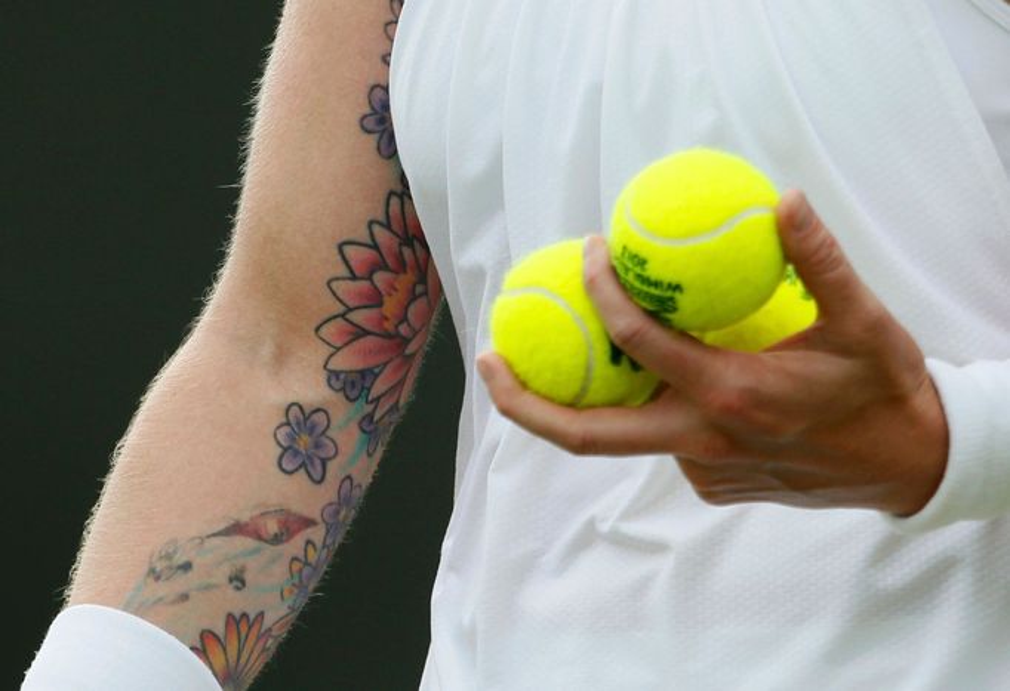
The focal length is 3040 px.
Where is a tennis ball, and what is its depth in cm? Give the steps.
Location: (698, 240)
Edges: (687, 150), (707, 330)
Span in pixels = √((707 - 687)² + (330 - 150)²) = 181 px
Physical span ≈ 6.7 cm
Depth = focal length · physical span / span in pixels = 3040 · 6.7 / 181 = 112.5 cm
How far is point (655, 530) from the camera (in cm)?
134.9
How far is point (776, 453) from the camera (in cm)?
115.4
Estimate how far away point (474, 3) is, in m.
1.47
